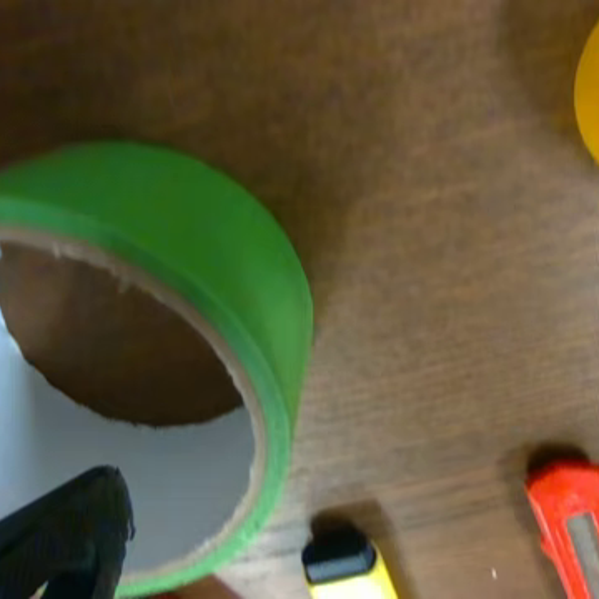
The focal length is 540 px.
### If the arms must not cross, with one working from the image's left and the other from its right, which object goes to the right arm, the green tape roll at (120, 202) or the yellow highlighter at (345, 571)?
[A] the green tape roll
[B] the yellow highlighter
B

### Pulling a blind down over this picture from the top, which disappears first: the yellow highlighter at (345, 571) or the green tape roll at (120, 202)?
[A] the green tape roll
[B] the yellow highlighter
A

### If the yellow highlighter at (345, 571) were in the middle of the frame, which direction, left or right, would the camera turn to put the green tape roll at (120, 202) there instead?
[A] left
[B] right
A

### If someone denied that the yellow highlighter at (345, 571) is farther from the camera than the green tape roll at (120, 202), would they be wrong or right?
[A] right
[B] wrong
B

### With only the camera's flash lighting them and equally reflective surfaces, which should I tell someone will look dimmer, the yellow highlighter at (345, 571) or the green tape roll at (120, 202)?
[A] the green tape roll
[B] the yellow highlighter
B

